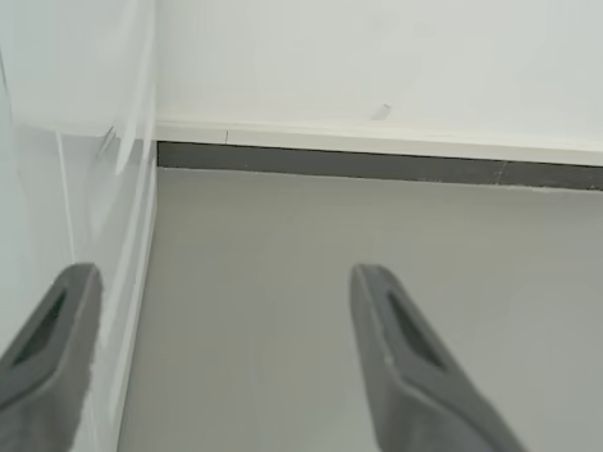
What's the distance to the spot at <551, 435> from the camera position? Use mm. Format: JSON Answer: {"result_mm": 647}
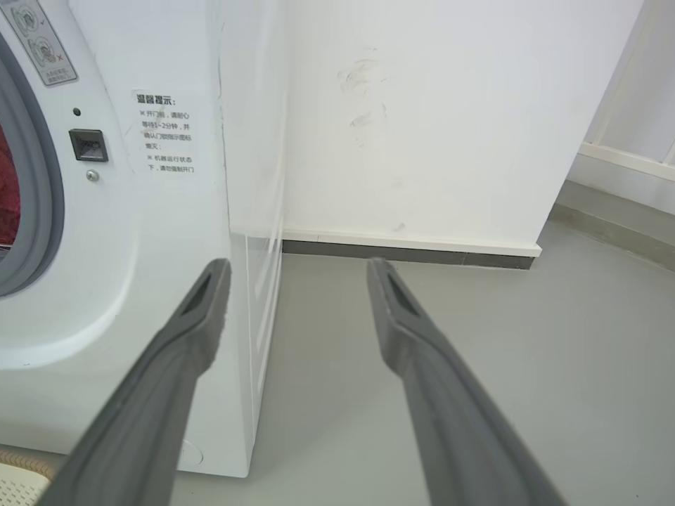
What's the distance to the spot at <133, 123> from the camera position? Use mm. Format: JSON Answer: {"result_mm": 194}
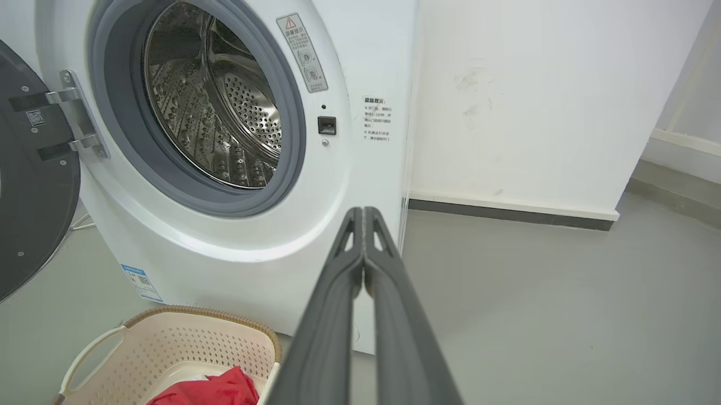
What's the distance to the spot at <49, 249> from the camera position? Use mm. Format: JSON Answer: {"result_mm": 423}
